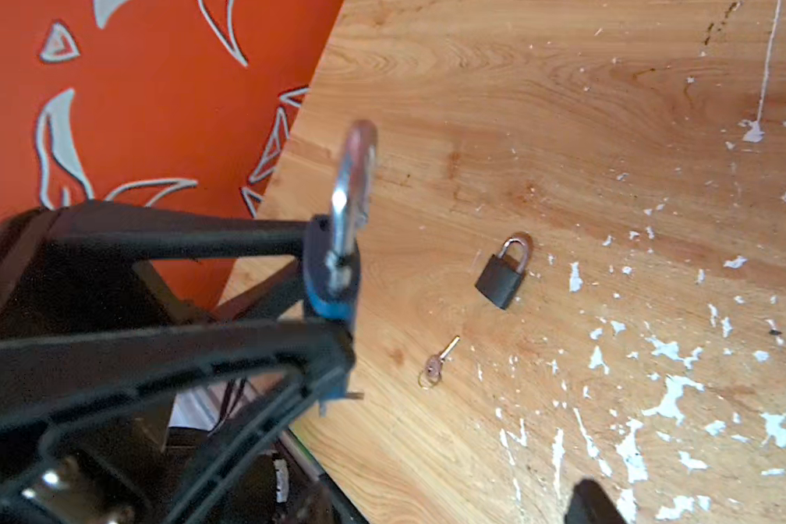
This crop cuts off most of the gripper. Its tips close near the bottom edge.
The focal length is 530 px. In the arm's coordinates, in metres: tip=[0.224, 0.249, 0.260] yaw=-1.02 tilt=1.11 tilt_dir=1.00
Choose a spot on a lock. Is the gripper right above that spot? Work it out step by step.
Lock: pixel (331, 276)
Spot straight below the gripper: (775, 496)
Offset right in the image ≈ -0.037 m
Offset up in the image ≈ 0.050 m
Image right, in the arm's axes = (cos(yaw), sin(yaw)) = (cos(-1.02), sin(-1.02)) = (0.523, -0.852)
Image up, in the arm's axes = (-sin(yaw), cos(yaw)) = (0.852, 0.523)
Move = offset right · image right + offset up · image up = -0.037 · (0.523, -0.852) + 0.050 · (0.852, 0.523) = (0.023, 0.058) m
Target = tip + move = (0.224, 0.249) + (0.023, 0.058) = (0.247, 0.307) m
Distance to move = √(0.023² + 0.058²) = 0.062 m
Lined up (within 0.02 m)? 0.062 ≥ 0.02, so no
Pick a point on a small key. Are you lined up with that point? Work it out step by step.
Small key: pixel (439, 359)
Spot straight below the gripper: (775, 496)
Offset right in the image ≈ -0.219 m
Offset up in the image ≈ 0.095 m
Image right, in the arm's axes = (cos(yaw), sin(yaw)) = (cos(-1.02), sin(-1.02)) = (0.523, -0.852)
Image up, in the arm's axes = (-sin(yaw), cos(yaw)) = (0.852, 0.523)
Move = offset right · image right + offset up · image up = -0.219 · (0.523, -0.852) + 0.095 · (0.852, 0.523) = (-0.034, 0.236) m
Target = tip + move = (0.224, 0.249) + (-0.034, 0.236) = (0.190, 0.485) m
Distance to move = √((-0.034)² + 0.236²) = 0.238 m
Lined up (within 0.02 m)? 0.238 ≥ 0.02, so no
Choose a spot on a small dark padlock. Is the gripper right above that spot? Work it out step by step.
Small dark padlock: pixel (503, 272)
Spot straight below the gripper: (775, 496)
Offset right in the image ≈ -0.145 m
Offset up in the image ≈ 0.143 m
Image right, in the arm's axes = (cos(yaw), sin(yaw)) = (cos(-1.02), sin(-1.02)) = (0.523, -0.852)
Image up, in the arm's axes = (-sin(yaw), cos(yaw)) = (0.852, 0.523)
Move = offset right · image right + offset up · image up = -0.145 · (0.523, -0.852) + 0.143 · (0.852, 0.523) = (0.046, 0.198) m
Target = tip + move = (0.224, 0.249) + (0.046, 0.198) = (0.270, 0.447) m
Distance to move = √(0.046² + 0.198²) = 0.203 m
Lined up (within 0.02 m)? 0.203 ≥ 0.02, so no
